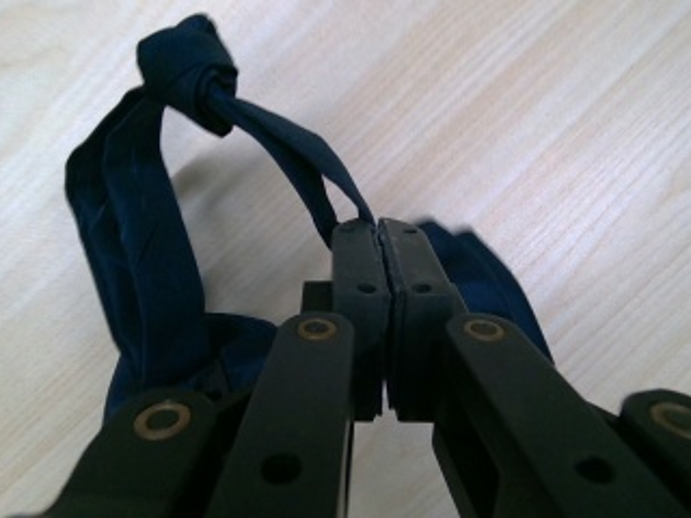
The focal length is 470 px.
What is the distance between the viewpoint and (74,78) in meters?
0.142

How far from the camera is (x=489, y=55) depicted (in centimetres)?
15.0

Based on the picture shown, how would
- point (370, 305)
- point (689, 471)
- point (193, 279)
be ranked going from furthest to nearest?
point (193, 279)
point (370, 305)
point (689, 471)

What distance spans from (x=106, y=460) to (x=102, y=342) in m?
0.098

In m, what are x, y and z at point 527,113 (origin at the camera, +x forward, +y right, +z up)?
(0.150, 0.059, 0.047)

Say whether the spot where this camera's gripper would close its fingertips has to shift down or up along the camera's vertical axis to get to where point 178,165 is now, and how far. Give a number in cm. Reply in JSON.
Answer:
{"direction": "up", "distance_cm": 2.4}

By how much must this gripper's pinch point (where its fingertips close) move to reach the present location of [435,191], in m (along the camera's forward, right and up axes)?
(0.040, 0.024, 0.017)

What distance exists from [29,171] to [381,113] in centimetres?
10.9

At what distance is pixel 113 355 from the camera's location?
0.462 feet

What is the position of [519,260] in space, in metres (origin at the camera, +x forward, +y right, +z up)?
(0.149, 0.055, 0.000)

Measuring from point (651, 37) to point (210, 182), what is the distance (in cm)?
15.1

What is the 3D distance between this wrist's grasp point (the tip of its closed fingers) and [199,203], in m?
0.062

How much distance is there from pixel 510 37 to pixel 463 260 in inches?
2.94

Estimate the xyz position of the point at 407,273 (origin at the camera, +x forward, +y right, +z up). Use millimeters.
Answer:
(92, 12, -3)

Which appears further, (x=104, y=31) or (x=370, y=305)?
(x=104, y=31)

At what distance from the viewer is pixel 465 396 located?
69mm

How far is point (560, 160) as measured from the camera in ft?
0.495

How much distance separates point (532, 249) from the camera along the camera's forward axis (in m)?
0.149

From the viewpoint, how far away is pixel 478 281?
5.36 inches

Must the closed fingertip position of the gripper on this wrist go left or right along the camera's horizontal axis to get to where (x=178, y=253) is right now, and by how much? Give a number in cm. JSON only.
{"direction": "left", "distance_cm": 4.8}

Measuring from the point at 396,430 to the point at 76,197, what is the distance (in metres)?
0.120

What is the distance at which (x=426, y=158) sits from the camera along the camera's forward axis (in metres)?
0.148

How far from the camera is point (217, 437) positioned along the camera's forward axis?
0.061 meters

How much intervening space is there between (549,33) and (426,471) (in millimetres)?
146

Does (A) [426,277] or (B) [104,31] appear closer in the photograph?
(A) [426,277]

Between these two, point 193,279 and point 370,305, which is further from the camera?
point 193,279

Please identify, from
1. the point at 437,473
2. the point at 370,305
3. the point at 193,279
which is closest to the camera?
the point at 370,305
